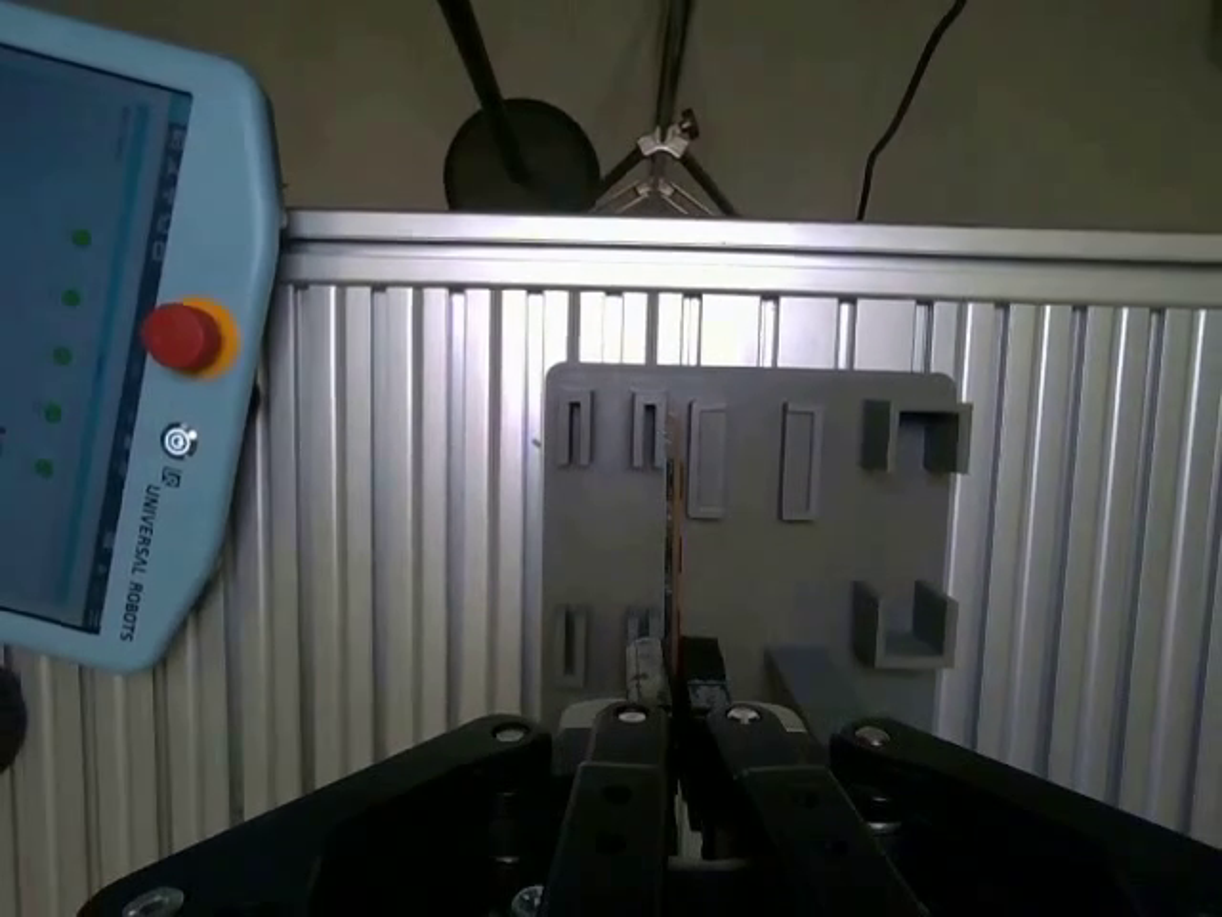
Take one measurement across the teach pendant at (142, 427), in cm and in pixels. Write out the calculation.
Physical size ≈ 29.2 cm
Endpoints: (142, 39), (142, 669)
Apparent size = 669 - 39 = 630 px
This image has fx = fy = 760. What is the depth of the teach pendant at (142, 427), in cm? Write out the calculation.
Depth = focal length * physical size / apparent size = 760 * 29.2 / 630 = 35.2 cm
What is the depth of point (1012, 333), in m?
0.383
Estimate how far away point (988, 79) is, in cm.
114.4
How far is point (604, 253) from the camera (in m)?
0.382
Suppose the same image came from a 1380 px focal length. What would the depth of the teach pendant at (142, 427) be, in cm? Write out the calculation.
Depth = focal length * physical size / apparent size = 1380 * 29.2 / 630 = 64.0 cm
